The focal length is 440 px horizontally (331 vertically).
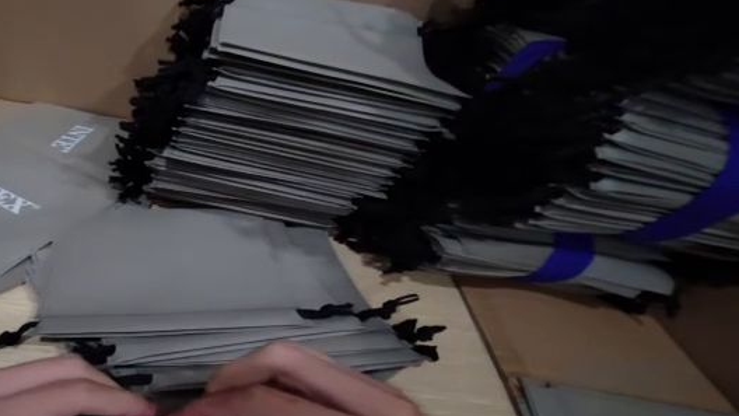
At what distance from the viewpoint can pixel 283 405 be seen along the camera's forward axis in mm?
155

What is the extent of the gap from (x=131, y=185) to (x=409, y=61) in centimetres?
26.7

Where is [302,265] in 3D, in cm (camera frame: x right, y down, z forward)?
(-5.1, 5.9, 35.4)

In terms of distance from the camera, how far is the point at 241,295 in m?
0.298

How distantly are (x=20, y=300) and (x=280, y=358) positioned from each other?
0.632 feet

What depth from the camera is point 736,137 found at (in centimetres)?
33.3

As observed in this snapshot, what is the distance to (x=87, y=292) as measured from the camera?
0.246 metres

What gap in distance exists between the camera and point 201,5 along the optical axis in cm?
39.1

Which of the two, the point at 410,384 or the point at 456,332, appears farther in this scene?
the point at 456,332

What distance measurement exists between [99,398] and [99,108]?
442mm

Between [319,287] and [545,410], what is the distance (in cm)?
17.3

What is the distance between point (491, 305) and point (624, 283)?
3.48 inches

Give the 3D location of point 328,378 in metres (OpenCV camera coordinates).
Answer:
(-0.014, 0.089, 0.173)

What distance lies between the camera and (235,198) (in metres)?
0.351

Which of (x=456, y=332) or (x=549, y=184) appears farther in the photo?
(x=456, y=332)

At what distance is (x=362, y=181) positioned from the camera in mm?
362

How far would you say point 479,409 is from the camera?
0.316 meters

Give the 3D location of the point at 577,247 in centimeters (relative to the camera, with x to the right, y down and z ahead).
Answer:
(14.2, 4.3, 40.4)

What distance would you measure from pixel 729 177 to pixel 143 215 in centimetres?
35.9

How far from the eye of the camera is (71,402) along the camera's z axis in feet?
0.431
